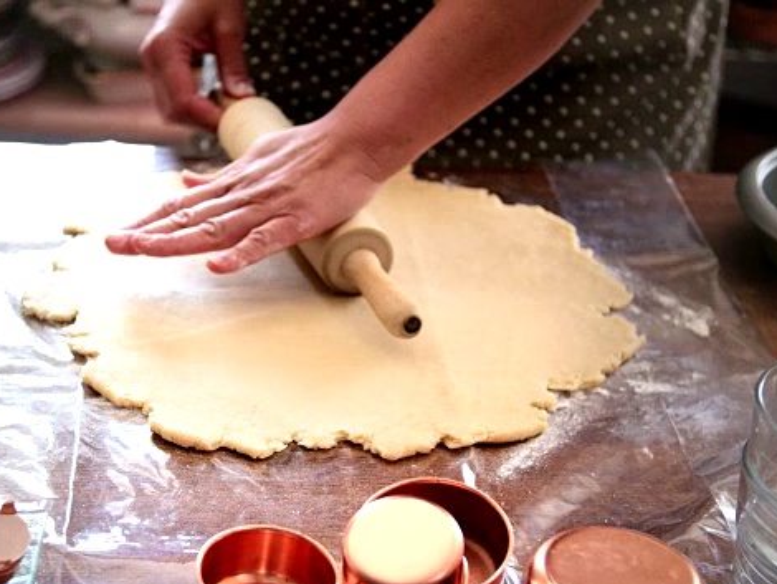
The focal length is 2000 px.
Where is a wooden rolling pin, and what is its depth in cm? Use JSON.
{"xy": [339, 245], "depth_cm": 139.9}
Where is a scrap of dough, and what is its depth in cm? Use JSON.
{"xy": [336, 346], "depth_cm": 137.8}
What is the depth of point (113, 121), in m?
2.217
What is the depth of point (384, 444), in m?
1.288
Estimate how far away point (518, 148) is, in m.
1.650
